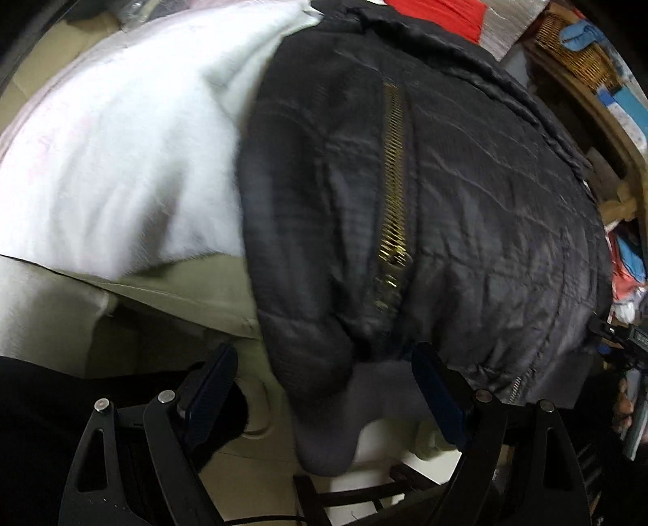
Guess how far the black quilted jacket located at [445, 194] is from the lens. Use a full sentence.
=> The distance between the lens and the black quilted jacket located at [445, 194] is 0.119 m.
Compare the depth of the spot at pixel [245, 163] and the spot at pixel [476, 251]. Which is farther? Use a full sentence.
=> Between the spot at pixel [245, 163] and the spot at pixel [476, 251], the object deeper in the scene is the spot at pixel [476, 251].
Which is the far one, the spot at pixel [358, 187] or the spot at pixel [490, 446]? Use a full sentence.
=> Given the spot at pixel [358, 187] and the spot at pixel [490, 446], the farther one from the lens is the spot at pixel [358, 187].
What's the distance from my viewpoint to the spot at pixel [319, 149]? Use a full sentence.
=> In camera coordinates, the spot at pixel [319, 149] has a depth of 0.110 m.
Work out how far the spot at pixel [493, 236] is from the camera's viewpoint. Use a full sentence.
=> The spot at pixel [493, 236] lies at roughly 0.121 m from the camera.
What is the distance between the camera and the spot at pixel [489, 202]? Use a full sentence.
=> The spot at pixel [489, 202] is at a depth of 0.125 m.
